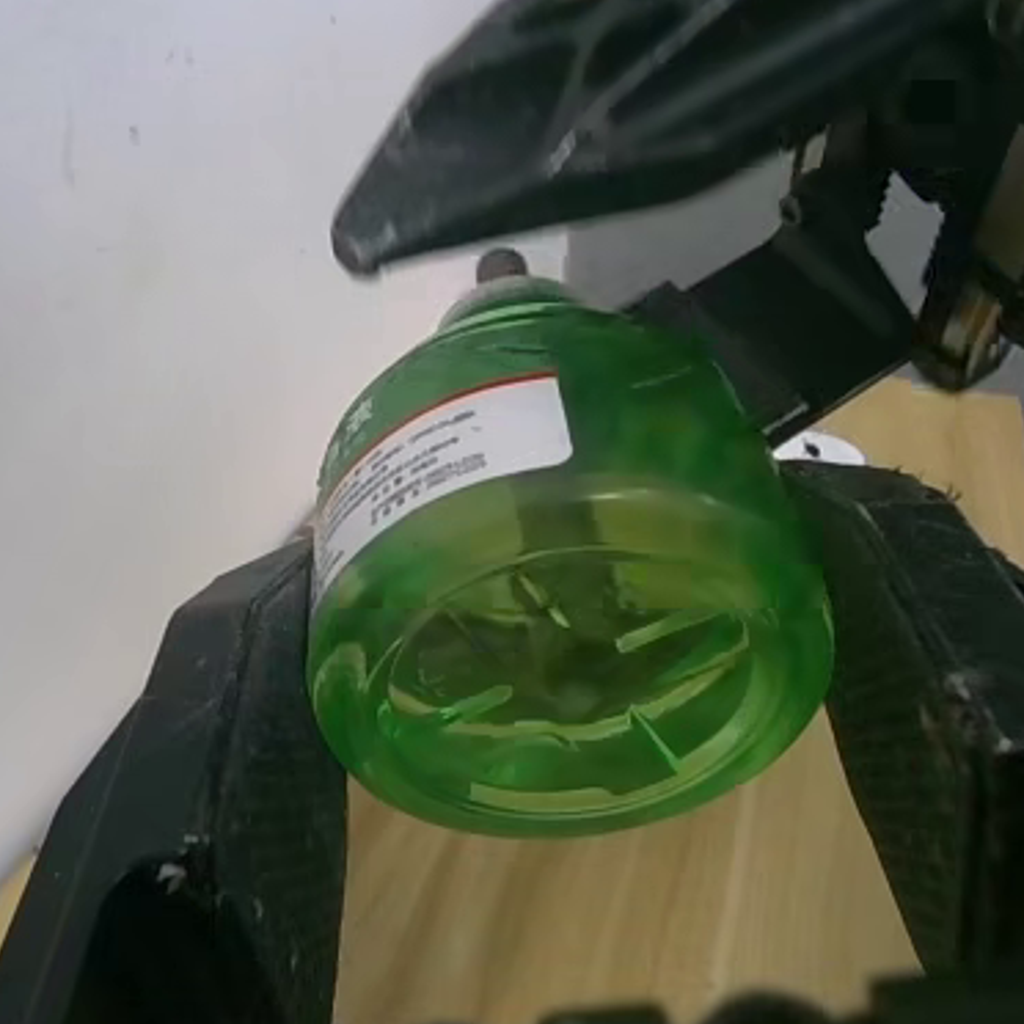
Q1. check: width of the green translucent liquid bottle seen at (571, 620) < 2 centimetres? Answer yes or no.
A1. no

